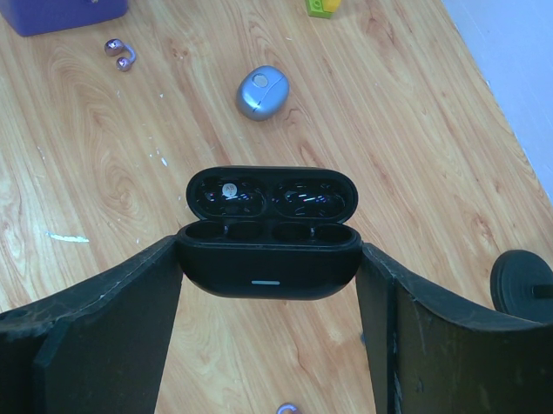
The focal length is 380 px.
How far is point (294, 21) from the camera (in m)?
0.46
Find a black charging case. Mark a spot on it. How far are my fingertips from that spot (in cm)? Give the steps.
Where the fingertips would meet: pixel (268, 248), depth ~ 14.9 cm
Black charging case: pixel (267, 248), depth ~ 12.3 cm
Ahead = object depth - fingertip depth = 12.3 - 14.9 = -2.6 cm
Right of the fingertips ~ 0.1 cm
Down from the fingertips ~ -0.3 cm
Distance = sqrt(ahead**2 + right**2 + down**2) = sqrt((-2.6)**2 + 0.1**2 + (-0.3)**2) = 2.6 cm
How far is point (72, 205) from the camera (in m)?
0.32
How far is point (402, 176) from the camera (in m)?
0.46
